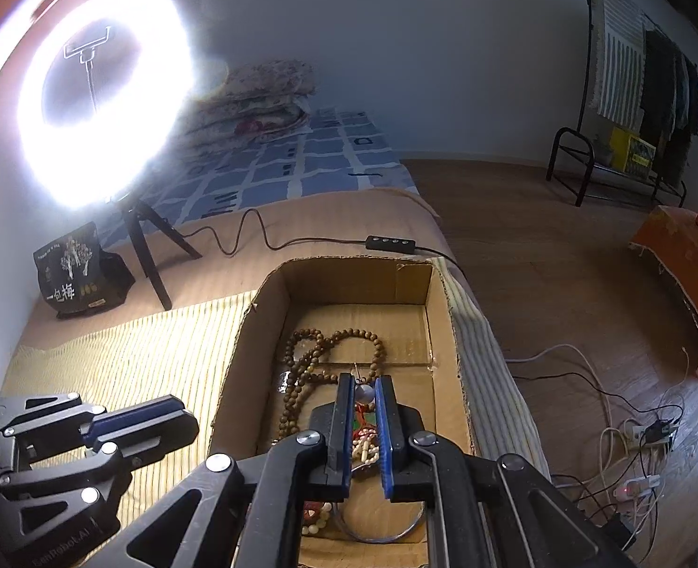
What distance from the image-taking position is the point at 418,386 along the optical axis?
0.249 meters

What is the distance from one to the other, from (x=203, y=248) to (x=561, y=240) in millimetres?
1218

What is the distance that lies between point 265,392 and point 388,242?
0.260m

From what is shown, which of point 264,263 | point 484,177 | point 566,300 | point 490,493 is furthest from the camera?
point 484,177

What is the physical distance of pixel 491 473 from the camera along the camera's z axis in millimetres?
62

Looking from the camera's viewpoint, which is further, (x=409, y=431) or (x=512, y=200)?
(x=512, y=200)

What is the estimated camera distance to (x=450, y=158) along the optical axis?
1.572m

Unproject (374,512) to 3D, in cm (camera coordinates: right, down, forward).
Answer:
(1.8, 17.4, 17.1)

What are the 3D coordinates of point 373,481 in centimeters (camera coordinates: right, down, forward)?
(1.8, 15.5, 18.9)

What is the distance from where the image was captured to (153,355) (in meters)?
0.301

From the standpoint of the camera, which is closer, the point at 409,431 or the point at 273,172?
the point at 409,431

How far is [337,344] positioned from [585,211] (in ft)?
5.220

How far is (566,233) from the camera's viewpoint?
3.209ft

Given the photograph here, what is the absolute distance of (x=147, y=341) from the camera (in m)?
0.319

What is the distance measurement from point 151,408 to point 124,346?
30.7 centimetres

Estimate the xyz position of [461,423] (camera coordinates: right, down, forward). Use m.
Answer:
(0.077, 0.095, 0.172)

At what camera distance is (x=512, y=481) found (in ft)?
0.177

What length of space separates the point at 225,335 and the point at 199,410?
97mm

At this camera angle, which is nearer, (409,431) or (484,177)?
(409,431)

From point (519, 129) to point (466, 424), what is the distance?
6.294 feet

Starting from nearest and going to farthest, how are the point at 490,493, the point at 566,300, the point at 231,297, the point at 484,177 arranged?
the point at 490,493 → the point at 231,297 → the point at 566,300 → the point at 484,177

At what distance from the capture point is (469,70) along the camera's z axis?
1.185m

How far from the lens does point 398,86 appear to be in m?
1.286
